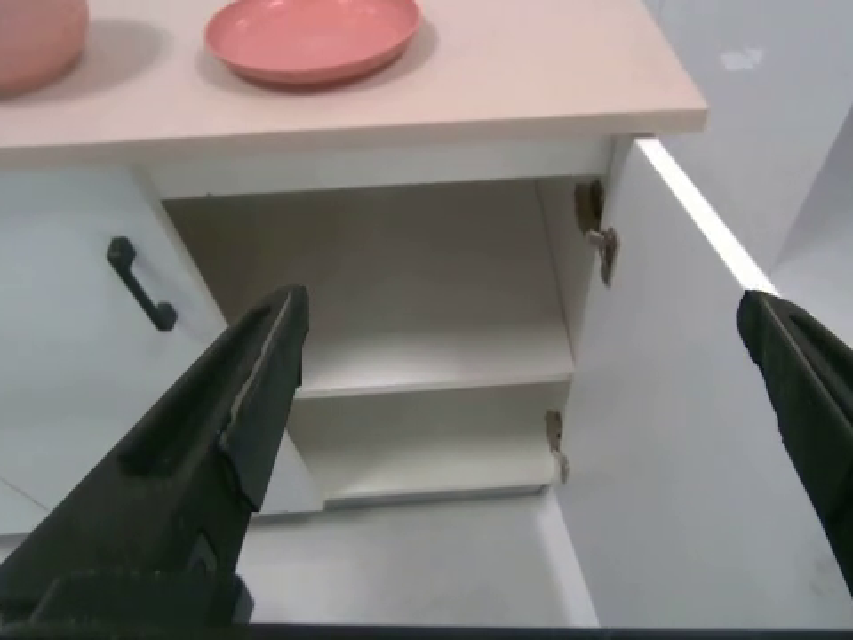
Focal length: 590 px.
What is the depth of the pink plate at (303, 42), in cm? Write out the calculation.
True size: about 16.1 cm
Edges: (207, 42), (407, 42)
Size in the image = 407 - 207 = 200 px
Depth = focal length * true size / size in the image = 590 * 16.1 / 200 = 47.5 cm
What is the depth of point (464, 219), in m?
0.885
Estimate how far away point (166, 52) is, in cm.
47.2
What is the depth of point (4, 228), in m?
0.476
